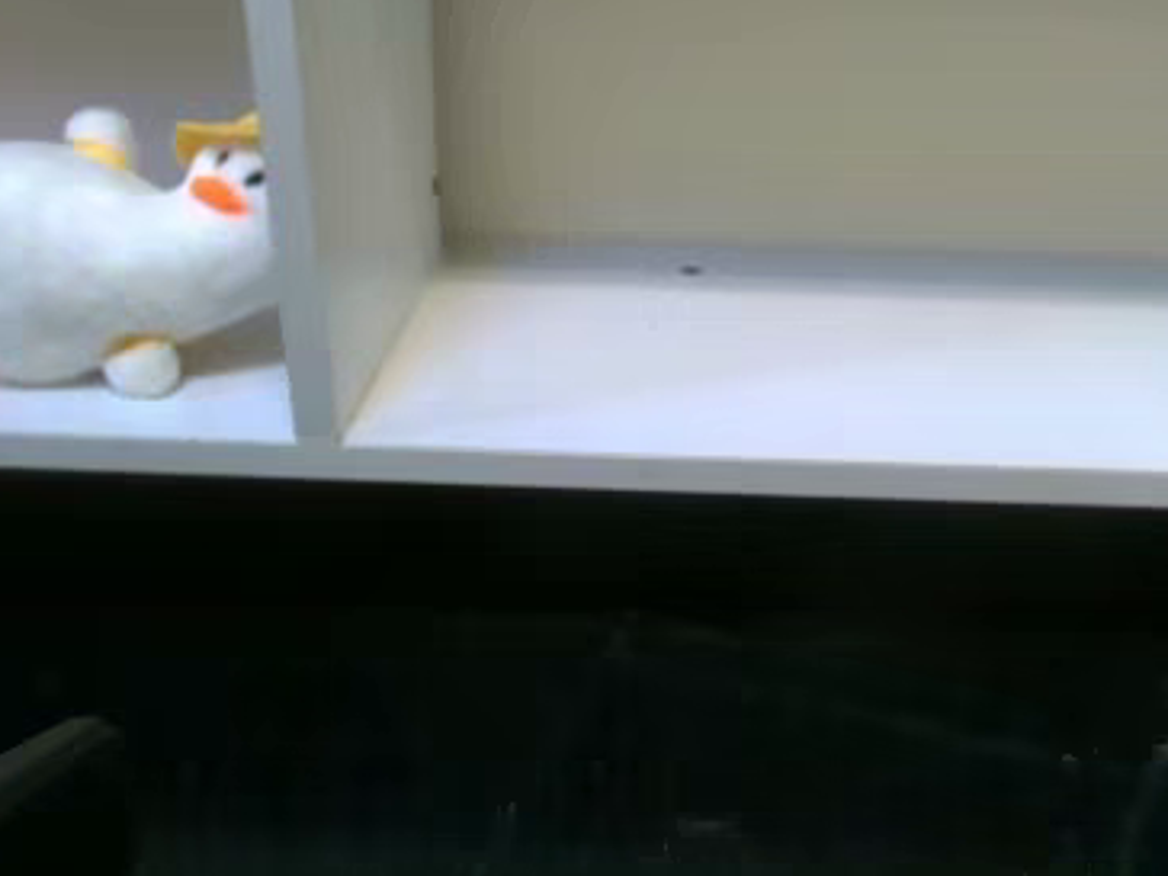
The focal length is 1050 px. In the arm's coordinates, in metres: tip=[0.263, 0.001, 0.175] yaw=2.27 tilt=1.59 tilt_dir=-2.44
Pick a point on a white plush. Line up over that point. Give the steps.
White plush: at (94, 267)
Where the gripper would land: below the picture
Offset right in the picture ~ -0.169 m
Offset up in the picture ~ 0.227 m
Picture right, in the arm's axes = (cos(yaw), sin(yaw)) = (cos(2.27), sin(2.27)) = (-0.644, 0.765)
Picture up, in the arm's axes = (-sin(yaw), cos(yaw)) = (-0.765, -0.644)
Move = offset right * picture right + offset up * picture up = -0.169 * (-0.644, 0.765) + 0.227 * (-0.765, -0.644) = (-0.065, -0.275) m
Target = tip + move = (0.263, 0.001) + (-0.065, -0.275) = (0.198, -0.274) m
Length of the move = sqrt((-0.065)**2 + (-0.275)**2) = 0.283 m
Lined up to begin with (within 0.02 m)? 0.283 >= 0.02, so no
